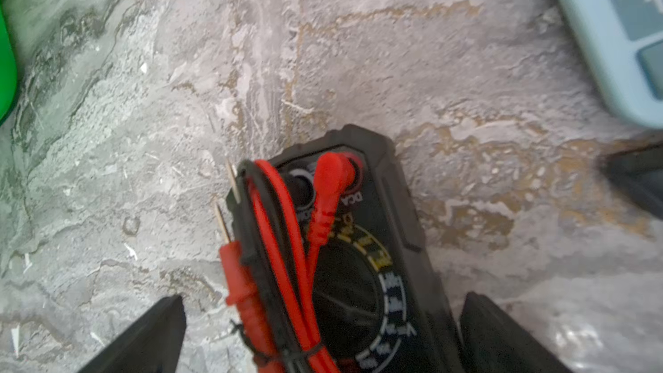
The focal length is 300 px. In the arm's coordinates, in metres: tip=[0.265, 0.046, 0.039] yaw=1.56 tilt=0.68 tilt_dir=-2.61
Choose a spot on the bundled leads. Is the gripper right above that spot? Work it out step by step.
Bundled leads: at (281, 250)
Spot straight below the gripper: (327, 314)
Offset right in the image: about -0.009 m
Offset up in the image: about 0.020 m
Image right, in the arm's axes = (cos(yaw), sin(yaw)) = (cos(1.56), sin(1.56)) = (0.011, 1.000)
Image up, in the arm's axes = (-sin(yaw), cos(yaw)) = (-1.000, 0.011)
Move = offset right * image right + offset up * image up = -0.009 * (0.011, 1.000) + 0.020 * (-1.000, 0.011) = (-0.020, -0.009) m
Goal = tip + move = (0.265, 0.046) + (-0.020, -0.009) = (0.245, 0.037) m
Distance to move = sqrt((-0.020)^2 + (-0.009)^2) = 0.022 m
Lined up (within 0.02 m)? 0.022 >= 0.02, so no
